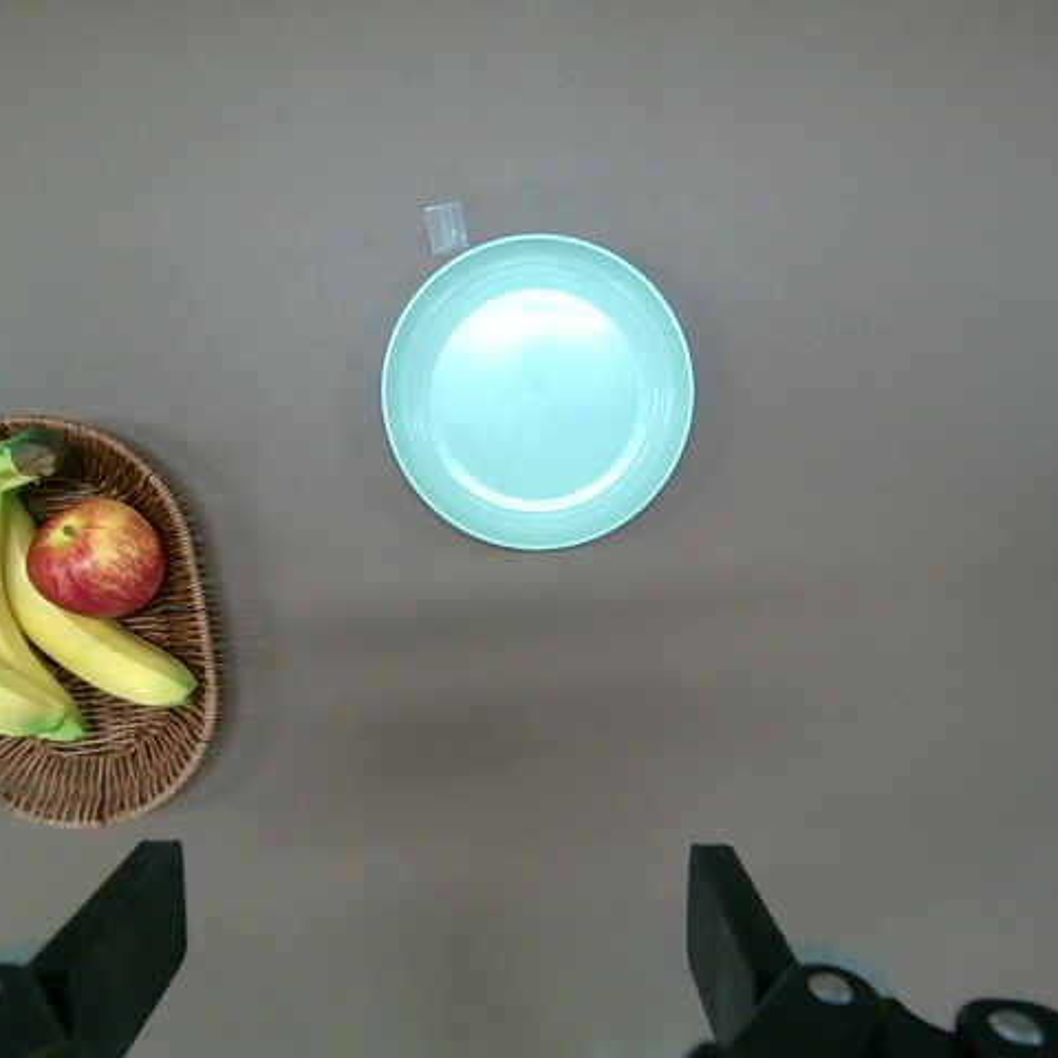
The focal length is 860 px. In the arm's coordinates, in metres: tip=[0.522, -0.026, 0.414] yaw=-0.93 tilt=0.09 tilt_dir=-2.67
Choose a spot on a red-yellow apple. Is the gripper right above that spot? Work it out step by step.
Red-yellow apple: at (98, 556)
Where the gripper would land: (488, 522)
Error right in the image ≈ -0.239 m
Error up in the image ≈ -0.010 m
Image right, in the arm's axes = (cos(yaw), sin(yaw)) = (cos(-0.93), sin(-0.93)) = (0.598, -0.802)
Image up, in the arm's axes = (-sin(yaw), cos(yaw)) = (0.802, 0.598)
Move = error right × image right + error up × image up = -0.239 × (0.598, -0.802) + (-0.010) × (0.802, 0.598) = (-0.151, 0.186) m
New position = tip + move = (0.522, -0.026) + (-0.151, 0.186) = (0.371, 0.160) m
Length of the move = √((-0.151)² + 0.186²) = 0.240 m
Lined up (within 0.02 m)? 0.240 ≥ 0.02, so no
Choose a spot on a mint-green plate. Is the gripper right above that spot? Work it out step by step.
Mint-green plate: at (538, 369)
Where the gripper would land: (488, 522)
Error right in the image ≈ 0.035 m
Error up in the image ≈ 0.099 m
Image right, in the arm's axes = (cos(yaw), sin(yaw)) = (cos(-0.93), sin(-0.93)) = (0.598, -0.802)
Image up, in the arm's axes = (-sin(yaw), cos(yaw)) = (0.802, 0.598)
Move = error right × image right + error up × image up = 0.035 × (0.598, -0.802) + 0.099 × (0.802, 0.598) = (0.100, 0.031) m
New position = tip + move = (0.522, -0.026) + (0.100, 0.031) = (0.622, 0.005) m
Length of the move = √(0.100² + 0.031²) = 0.105 m
Lined up (within 0.02 m)? 0.105 ≥ 0.02, so no
